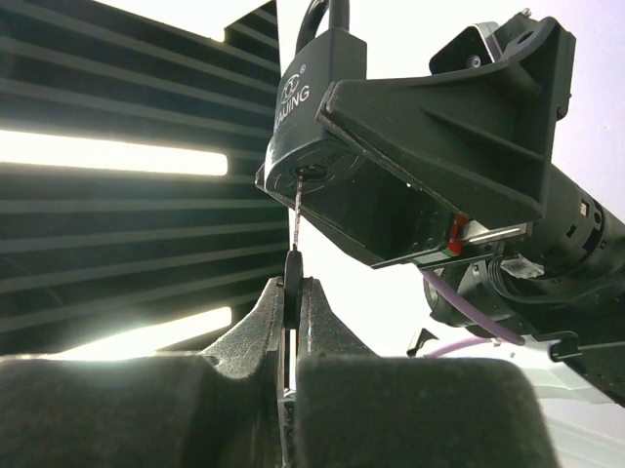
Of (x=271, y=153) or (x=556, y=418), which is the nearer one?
(x=271, y=153)

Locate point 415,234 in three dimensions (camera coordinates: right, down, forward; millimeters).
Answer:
(50, -1, 192)

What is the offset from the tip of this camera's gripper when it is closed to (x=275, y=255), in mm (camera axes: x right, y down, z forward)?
(-278, 118, 2601)

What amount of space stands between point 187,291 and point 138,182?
661 mm

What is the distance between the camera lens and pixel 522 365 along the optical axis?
10.94 inches

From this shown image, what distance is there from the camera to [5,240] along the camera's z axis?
1546 mm

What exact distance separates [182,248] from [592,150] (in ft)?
6.534

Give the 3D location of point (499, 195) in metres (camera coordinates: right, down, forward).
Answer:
(0.061, -0.014, 0.126)

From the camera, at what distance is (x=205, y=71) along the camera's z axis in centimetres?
231.6

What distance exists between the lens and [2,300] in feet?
5.057

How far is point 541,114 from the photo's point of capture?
0.144 metres

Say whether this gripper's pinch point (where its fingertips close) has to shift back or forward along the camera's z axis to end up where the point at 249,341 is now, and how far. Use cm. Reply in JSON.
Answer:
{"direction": "back", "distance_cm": 6.4}

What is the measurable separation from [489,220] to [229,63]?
266.4 cm

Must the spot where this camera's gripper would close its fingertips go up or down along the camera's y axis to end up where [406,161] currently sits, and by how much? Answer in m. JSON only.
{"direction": "up", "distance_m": 0.044}

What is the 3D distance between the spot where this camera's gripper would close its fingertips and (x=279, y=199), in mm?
47

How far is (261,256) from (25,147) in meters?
1.443

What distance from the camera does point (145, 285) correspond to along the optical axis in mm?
2006

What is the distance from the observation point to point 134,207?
6.442 feet

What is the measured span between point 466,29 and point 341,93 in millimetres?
160

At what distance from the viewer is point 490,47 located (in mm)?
220

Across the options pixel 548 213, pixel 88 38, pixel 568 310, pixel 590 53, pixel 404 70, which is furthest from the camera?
pixel 88 38

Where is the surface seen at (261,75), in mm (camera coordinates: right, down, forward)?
(-381, -1132, 2674)

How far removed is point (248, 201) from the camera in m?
2.562

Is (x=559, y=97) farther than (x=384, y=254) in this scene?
No

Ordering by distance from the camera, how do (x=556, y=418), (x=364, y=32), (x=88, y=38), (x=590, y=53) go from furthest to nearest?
(x=88, y=38) > (x=364, y=32) > (x=556, y=418) > (x=590, y=53)

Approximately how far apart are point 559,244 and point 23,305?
1.975 m

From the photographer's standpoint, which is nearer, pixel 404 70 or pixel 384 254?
pixel 384 254
